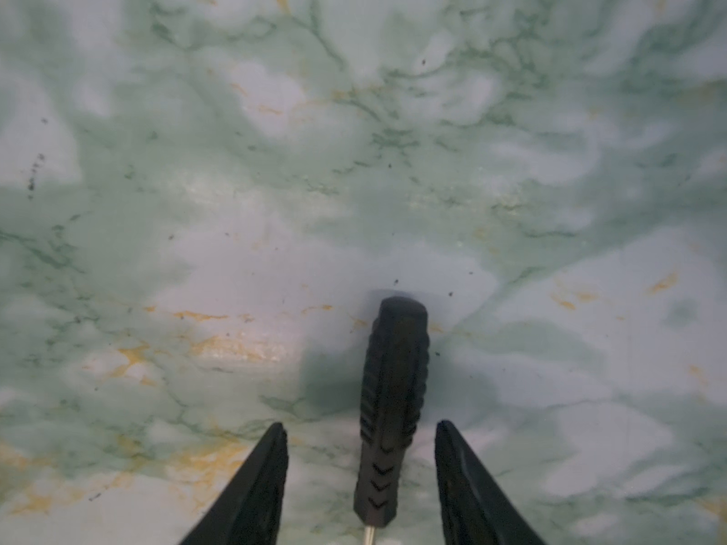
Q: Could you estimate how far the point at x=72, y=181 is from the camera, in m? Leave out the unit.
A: 0.093
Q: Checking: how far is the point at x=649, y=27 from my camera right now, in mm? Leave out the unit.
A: 82
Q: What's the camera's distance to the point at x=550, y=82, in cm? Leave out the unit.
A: 8.5
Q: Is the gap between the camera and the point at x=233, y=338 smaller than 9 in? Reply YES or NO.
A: YES.
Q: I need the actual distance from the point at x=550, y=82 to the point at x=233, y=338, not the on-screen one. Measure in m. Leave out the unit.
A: 0.122
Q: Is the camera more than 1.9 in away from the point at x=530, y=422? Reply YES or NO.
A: YES.
